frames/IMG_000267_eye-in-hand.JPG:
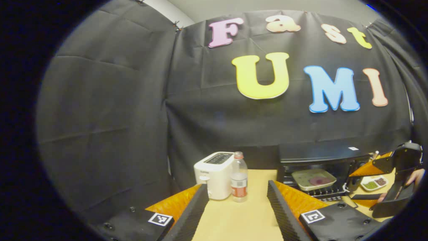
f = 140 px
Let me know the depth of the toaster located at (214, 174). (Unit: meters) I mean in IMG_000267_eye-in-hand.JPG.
0.464
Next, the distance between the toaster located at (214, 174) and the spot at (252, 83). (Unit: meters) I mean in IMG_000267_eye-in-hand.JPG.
0.613
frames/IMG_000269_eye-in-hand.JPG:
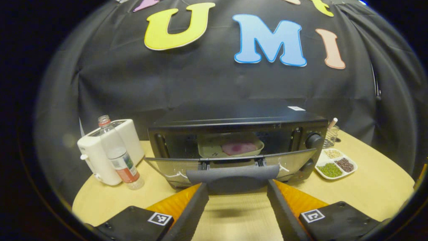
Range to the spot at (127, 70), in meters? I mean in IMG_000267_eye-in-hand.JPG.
0.657
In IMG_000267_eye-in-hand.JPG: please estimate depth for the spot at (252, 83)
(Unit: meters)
0.761
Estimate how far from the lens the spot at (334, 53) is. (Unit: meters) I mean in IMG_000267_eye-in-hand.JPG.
0.528
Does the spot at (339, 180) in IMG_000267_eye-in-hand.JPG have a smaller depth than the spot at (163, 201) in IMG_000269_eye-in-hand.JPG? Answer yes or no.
No
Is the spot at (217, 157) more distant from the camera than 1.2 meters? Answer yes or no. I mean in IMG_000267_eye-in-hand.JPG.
No
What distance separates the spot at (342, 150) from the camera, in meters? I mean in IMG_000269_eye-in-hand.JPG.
0.342
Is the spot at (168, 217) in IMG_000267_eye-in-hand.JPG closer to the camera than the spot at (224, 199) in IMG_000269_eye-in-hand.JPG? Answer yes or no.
Yes
